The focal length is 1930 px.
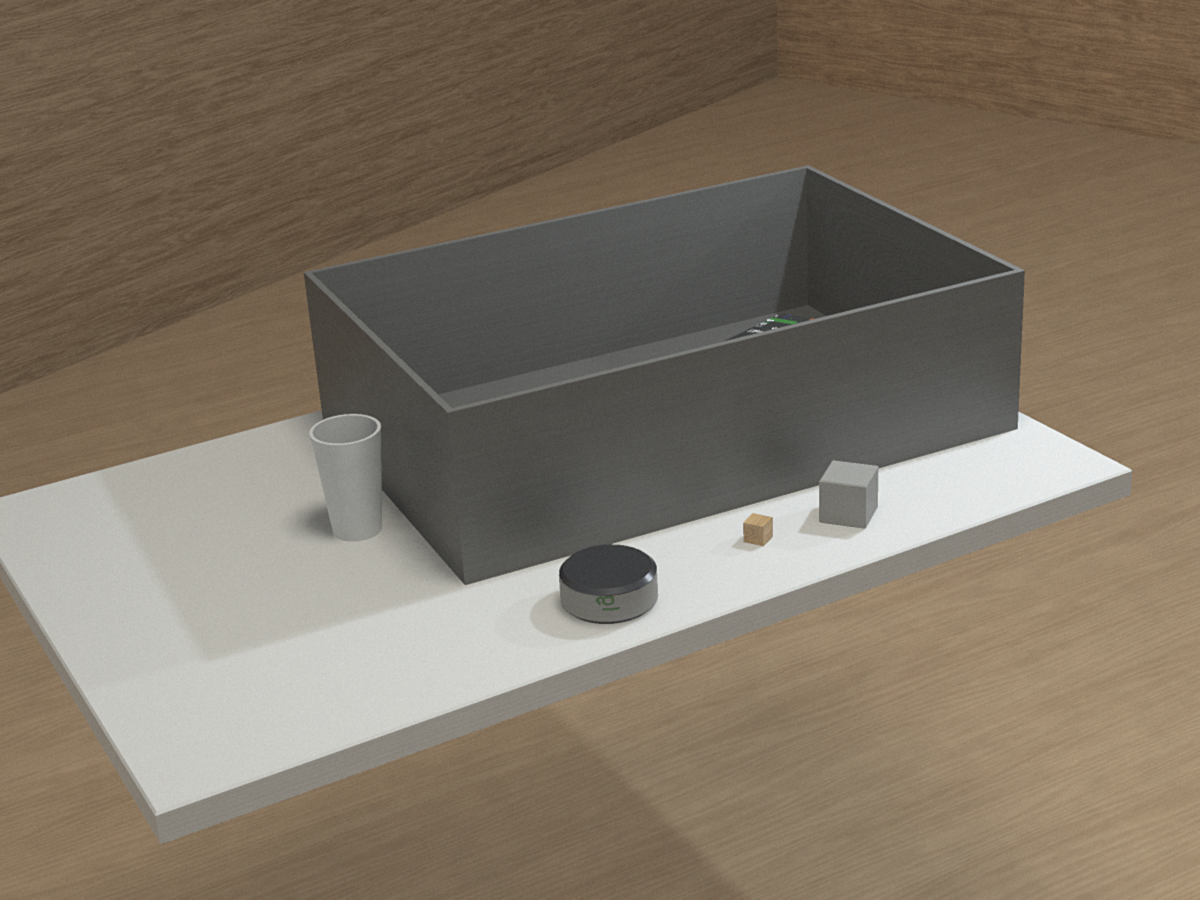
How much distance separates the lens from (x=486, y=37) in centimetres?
512.5

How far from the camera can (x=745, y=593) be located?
167.6 cm

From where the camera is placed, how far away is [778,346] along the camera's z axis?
5.798ft

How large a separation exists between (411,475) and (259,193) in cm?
301.4

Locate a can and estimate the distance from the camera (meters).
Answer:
[608,584], 1.634 meters

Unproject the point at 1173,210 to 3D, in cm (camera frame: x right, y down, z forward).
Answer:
(145.0, -60.5, 487.4)

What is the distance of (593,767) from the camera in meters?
2.861

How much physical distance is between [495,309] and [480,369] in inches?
2.72

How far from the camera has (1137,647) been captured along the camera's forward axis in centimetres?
307.2

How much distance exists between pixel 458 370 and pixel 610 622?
0.528 m

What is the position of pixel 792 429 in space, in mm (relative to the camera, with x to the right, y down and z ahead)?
(181, -19, 1811)

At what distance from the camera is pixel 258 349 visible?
4.386 metres

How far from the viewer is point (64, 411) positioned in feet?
13.565

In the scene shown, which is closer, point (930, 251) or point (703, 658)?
point (930, 251)

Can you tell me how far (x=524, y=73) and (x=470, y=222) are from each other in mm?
486

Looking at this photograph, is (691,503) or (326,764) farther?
(691,503)

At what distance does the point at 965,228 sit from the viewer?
4841 mm

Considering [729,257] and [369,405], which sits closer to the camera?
[369,405]

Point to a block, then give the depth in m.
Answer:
[758, 529], 1.744 m
